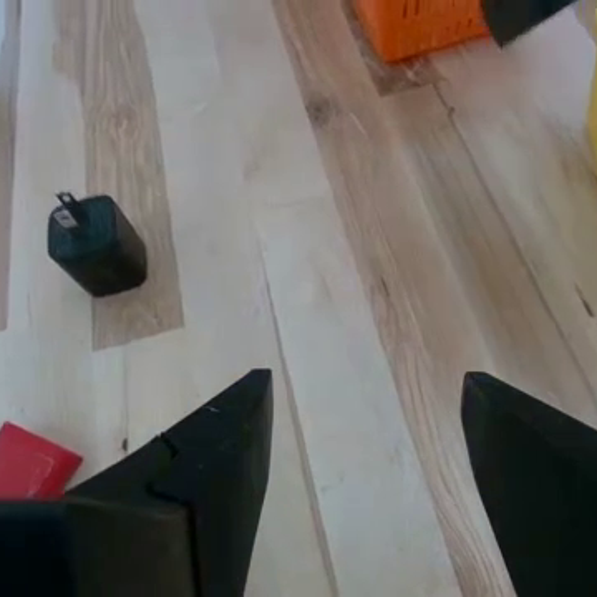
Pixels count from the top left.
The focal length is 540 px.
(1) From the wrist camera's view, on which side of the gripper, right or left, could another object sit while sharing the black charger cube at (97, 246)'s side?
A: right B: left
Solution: B
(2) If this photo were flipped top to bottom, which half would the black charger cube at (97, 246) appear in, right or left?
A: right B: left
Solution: B
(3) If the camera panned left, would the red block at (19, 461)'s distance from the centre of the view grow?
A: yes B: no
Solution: B
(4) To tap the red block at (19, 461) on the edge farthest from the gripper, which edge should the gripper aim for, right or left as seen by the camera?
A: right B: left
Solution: B
